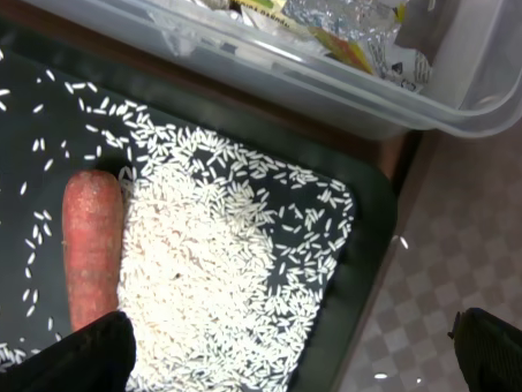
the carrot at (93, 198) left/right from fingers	9.4 centimeters left
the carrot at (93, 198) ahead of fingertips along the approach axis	8.8 centimeters
